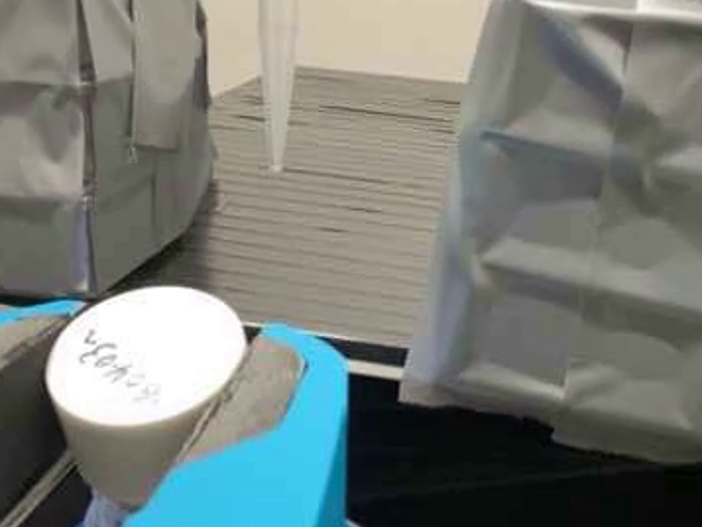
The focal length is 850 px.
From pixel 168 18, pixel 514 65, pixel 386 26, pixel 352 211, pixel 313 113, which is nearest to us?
pixel 514 65

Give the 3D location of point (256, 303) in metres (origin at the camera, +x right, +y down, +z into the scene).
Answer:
(-0.033, 0.014, 0.306)

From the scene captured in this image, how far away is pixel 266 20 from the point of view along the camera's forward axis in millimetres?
222

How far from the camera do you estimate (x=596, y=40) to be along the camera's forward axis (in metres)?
0.20

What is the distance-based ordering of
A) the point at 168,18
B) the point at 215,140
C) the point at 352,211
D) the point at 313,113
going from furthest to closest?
the point at 313,113 → the point at 215,140 → the point at 352,211 → the point at 168,18

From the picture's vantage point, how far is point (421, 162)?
497 millimetres

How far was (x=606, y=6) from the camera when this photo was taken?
0.20 m

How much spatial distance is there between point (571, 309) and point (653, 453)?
0.173 ft

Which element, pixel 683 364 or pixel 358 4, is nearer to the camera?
pixel 683 364

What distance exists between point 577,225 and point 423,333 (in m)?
0.06

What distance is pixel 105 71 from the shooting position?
0.28 meters

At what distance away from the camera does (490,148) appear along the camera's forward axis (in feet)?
0.72

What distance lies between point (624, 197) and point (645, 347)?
0.04 m

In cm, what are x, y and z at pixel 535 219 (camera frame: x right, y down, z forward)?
(4.9, -1.2, 22.2)

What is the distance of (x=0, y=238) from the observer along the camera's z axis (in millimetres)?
291

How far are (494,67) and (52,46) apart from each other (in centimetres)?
13.7

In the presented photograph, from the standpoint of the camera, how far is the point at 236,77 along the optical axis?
77.5cm

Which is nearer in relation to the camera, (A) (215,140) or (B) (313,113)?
(A) (215,140)

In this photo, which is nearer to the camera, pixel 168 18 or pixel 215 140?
pixel 168 18

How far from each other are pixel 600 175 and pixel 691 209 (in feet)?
0.08

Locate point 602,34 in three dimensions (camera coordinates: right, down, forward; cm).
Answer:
(6.0, -5.4, 20.0)

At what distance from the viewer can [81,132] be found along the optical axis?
0.897ft

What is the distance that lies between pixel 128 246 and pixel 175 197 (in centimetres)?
3.8
